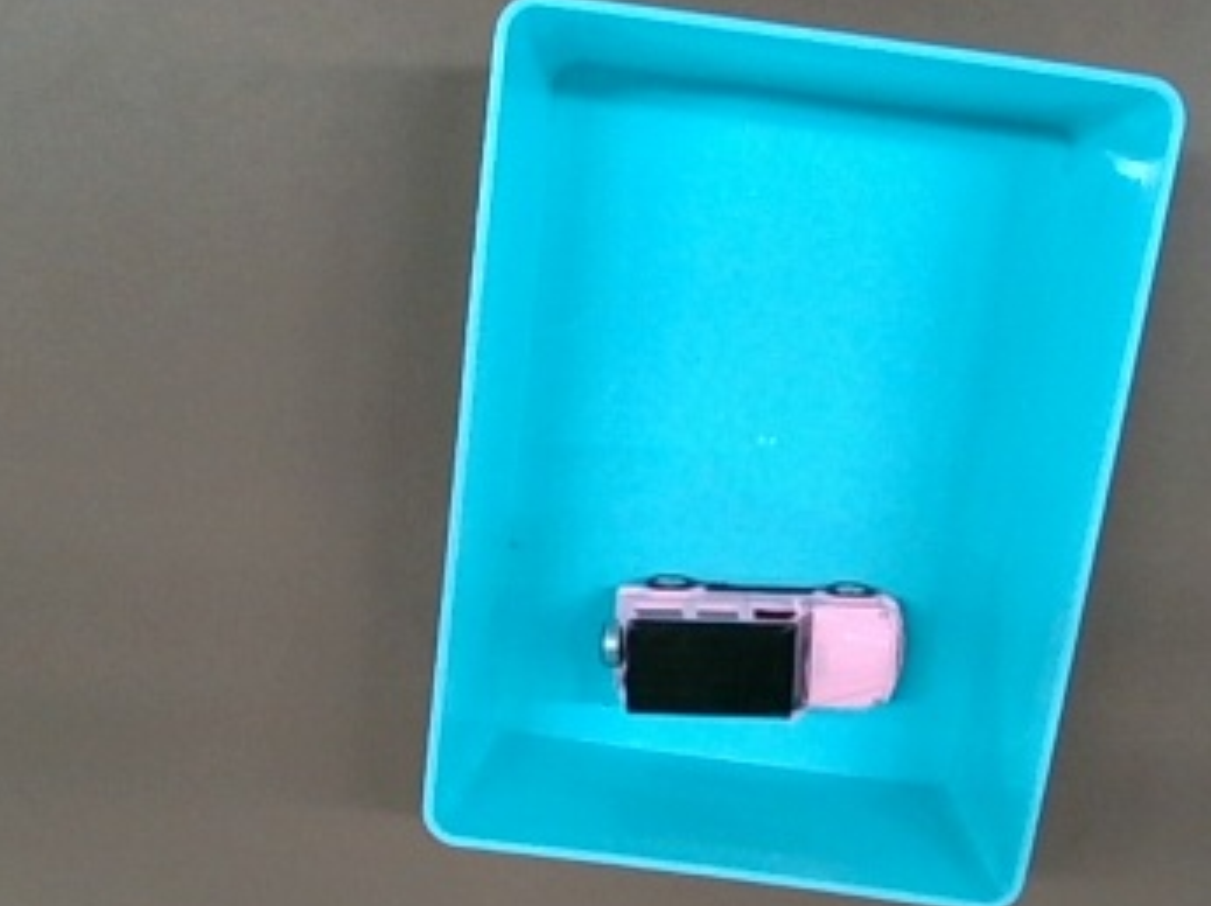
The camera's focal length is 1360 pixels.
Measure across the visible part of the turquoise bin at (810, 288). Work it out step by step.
True span ≈ 23.5 cm
Opposite edges: (462, 414), (1100, 500)
Apparent span = √((1100 - 462)² + (500 - 414)²) = 644 px
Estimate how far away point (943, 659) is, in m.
0.586
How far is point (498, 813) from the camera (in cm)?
54.1
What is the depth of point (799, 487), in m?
0.579
